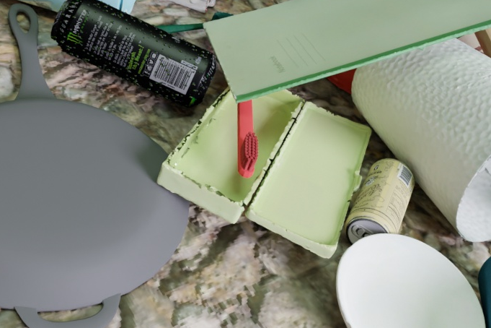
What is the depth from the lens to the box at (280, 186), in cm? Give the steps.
Opposite edges: (168, 155), (344, 223)
Physical span parallel to the image plane ≈ 15.0 cm
Span in the image = sqrt((344 - 168)^2 + (223 - 155)^2) = 189 px
Focal length ≈ 660 px
Depth = focal length * physical span / span in the image = 660 * 15.0 / 189 = 52.4 cm
